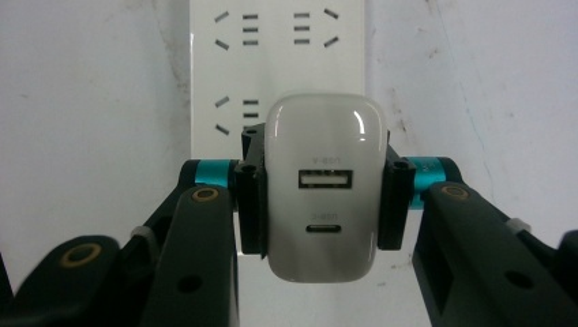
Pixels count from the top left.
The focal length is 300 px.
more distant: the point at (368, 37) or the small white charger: the point at (368, 37)
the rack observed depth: no rack visible
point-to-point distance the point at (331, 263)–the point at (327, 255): 0.003 metres
